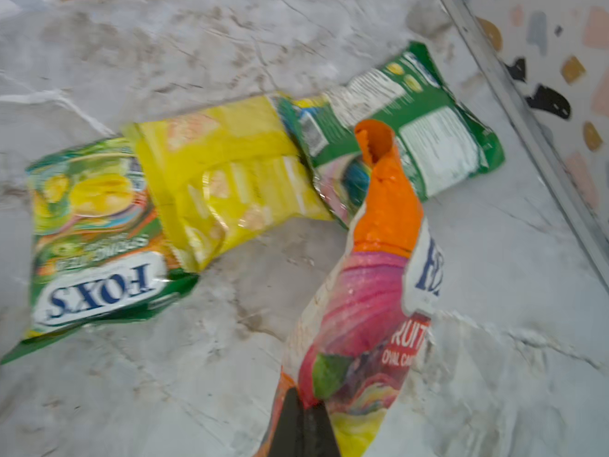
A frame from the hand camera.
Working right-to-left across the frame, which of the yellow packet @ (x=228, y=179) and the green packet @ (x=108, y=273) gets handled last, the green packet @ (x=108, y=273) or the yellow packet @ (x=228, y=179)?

the green packet

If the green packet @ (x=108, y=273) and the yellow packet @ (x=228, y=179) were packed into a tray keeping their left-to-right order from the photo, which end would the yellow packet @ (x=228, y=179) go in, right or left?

right

